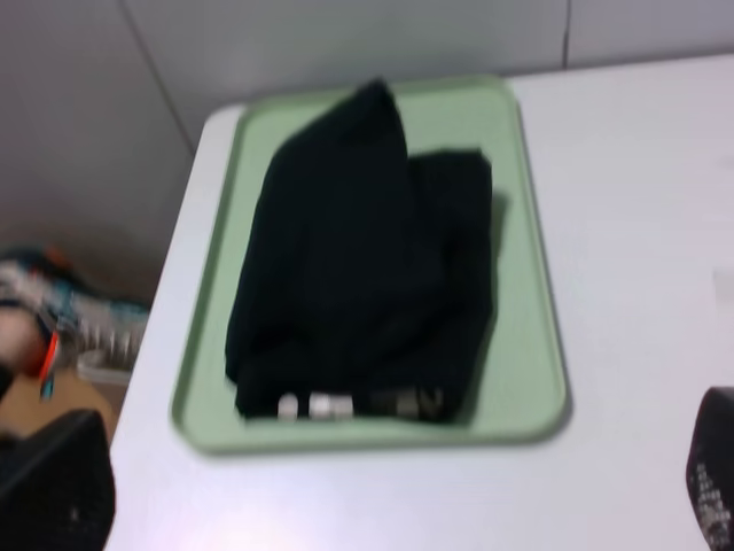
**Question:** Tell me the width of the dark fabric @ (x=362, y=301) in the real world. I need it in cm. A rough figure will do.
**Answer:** 17 cm, roughly.

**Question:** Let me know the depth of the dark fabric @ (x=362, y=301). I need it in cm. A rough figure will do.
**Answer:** About 44 cm from the camera.

